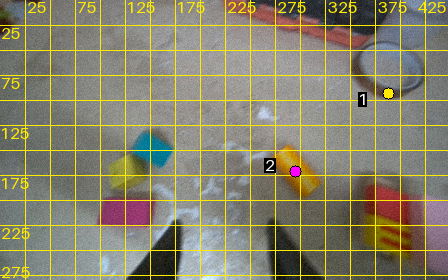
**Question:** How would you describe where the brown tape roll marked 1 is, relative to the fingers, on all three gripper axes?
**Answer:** Looks like 24.5 cm to the right, 3.9 cm up and 17.1 cm forward.

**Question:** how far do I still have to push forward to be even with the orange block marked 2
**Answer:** About 9.6 cm.

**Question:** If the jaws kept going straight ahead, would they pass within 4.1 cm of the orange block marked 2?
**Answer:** No.

